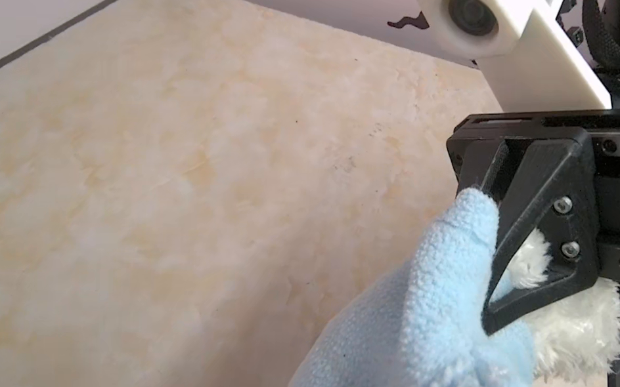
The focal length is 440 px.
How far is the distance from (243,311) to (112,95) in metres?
0.321

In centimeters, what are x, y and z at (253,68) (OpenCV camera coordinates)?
(-6.3, -15.1, 63.3)

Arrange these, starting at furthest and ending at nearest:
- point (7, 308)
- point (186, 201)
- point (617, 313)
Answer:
point (186, 201), point (7, 308), point (617, 313)

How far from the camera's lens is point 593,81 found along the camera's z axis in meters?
0.155

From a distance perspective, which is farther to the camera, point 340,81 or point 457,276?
point 340,81

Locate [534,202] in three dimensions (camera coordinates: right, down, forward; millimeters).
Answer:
(83, 2, 149)

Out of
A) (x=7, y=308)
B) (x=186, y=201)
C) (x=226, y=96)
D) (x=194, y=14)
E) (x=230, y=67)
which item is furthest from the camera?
(x=194, y=14)

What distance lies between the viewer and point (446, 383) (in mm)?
83

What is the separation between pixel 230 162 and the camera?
51.4cm

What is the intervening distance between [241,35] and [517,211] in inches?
23.50

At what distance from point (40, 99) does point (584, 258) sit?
590mm

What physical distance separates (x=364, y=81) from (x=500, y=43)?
47.7 centimetres

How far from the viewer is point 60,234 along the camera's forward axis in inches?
18.13

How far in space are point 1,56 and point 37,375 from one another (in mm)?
433

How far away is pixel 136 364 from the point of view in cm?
37.1

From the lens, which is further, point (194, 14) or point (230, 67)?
point (194, 14)

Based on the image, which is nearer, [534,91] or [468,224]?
[468,224]

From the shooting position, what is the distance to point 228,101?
23.01 inches

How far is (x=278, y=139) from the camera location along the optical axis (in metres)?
0.536

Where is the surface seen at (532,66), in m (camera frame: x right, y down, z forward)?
(0.088, -0.049, 0.163)

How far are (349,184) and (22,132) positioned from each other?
0.330 meters

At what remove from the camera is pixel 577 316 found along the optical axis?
173 millimetres

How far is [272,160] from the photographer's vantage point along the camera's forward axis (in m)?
0.514
